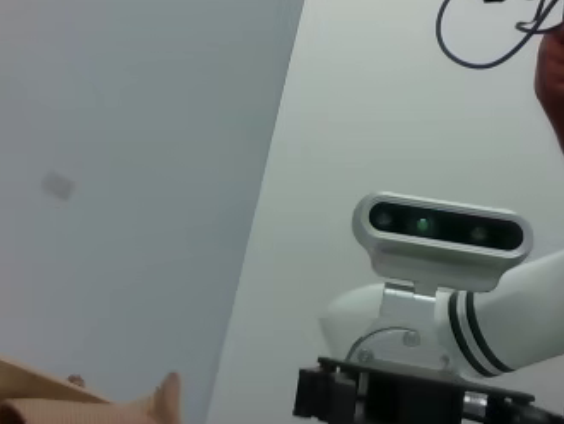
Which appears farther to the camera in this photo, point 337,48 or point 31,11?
point 337,48

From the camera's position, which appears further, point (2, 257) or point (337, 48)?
point (337, 48)

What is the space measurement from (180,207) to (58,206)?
127mm

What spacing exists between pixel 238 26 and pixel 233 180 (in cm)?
15.5

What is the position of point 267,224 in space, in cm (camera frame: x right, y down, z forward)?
(-2.1, 1.8, 148.5)

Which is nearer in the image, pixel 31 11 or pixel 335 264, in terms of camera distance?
pixel 31 11

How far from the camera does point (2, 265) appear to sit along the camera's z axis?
94.3 cm

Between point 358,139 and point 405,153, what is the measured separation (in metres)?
0.079

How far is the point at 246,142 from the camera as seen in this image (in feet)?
3.474

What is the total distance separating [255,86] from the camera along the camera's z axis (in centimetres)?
105.5

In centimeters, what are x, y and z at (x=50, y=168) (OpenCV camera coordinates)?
(-21.5, -4.0, 95.4)

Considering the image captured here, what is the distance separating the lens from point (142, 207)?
3.307 ft

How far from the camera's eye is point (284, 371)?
1.535 m

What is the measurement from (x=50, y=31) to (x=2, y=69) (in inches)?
2.23

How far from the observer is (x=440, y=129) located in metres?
1.562

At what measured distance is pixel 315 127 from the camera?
149.2 cm

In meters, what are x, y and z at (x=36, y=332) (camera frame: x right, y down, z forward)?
(-0.230, 0.113, 0.966)

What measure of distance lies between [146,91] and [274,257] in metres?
0.547

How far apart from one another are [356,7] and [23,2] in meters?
0.671

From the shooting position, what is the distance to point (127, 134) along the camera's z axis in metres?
0.989

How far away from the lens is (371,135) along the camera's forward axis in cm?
152.3
